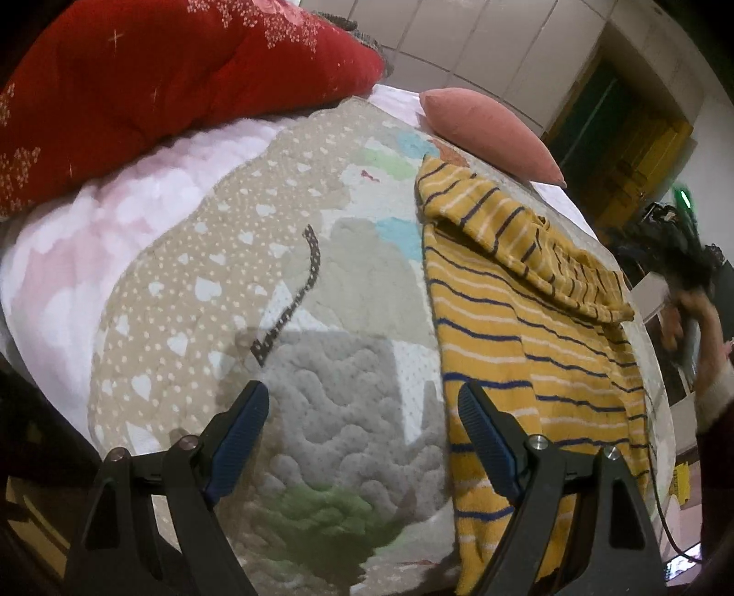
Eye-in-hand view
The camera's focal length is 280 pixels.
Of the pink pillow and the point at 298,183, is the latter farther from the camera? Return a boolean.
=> false
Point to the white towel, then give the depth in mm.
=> not in view
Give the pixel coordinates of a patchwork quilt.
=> 285,275
